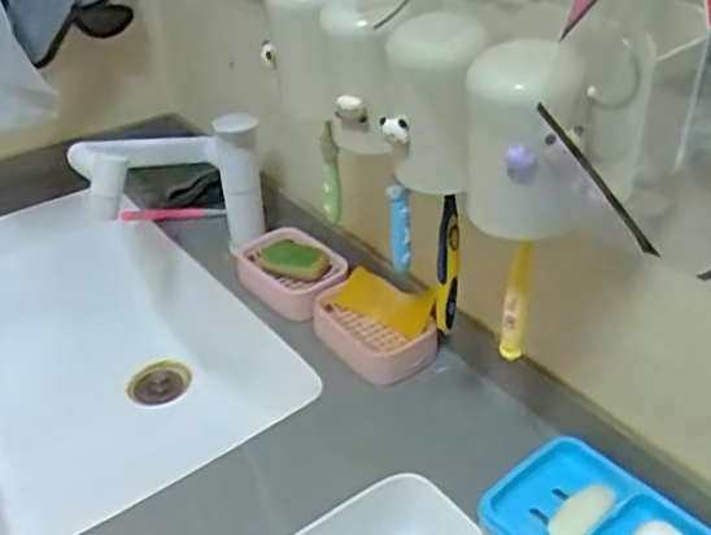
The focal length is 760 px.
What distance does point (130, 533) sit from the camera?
61.6cm

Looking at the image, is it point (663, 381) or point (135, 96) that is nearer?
point (663, 381)

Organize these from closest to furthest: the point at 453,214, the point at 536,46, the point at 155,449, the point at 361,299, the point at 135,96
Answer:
the point at 536,46 → the point at 453,214 → the point at 361,299 → the point at 155,449 → the point at 135,96

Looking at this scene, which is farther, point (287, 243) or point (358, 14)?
point (287, 243)

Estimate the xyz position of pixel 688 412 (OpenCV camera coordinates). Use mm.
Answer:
(256, 111, 581)

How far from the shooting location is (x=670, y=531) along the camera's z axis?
1.818 ft

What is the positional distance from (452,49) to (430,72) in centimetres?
2.3

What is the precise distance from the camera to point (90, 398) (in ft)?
3.04

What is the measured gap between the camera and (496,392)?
2.345 ft

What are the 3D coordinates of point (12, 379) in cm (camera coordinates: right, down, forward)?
(-41.3, 13.5, 90.9)

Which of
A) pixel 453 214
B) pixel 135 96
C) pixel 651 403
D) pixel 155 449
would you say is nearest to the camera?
pixel 453 214

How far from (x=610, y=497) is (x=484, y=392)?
16.2 centimetres

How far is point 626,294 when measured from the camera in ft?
1.87

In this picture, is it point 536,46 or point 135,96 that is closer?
point 536,46

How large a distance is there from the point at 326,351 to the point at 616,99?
445 millimetres

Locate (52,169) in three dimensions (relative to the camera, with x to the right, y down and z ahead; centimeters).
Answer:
(-41.2, -13.3, 102.9)

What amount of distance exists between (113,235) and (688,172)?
751 mm

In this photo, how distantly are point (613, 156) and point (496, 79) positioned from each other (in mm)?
86

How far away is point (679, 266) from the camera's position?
1.677 ft

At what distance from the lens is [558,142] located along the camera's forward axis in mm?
395

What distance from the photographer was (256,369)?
926 mm

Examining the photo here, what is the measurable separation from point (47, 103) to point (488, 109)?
2.051 feet

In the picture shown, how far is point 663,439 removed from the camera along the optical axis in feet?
2.00
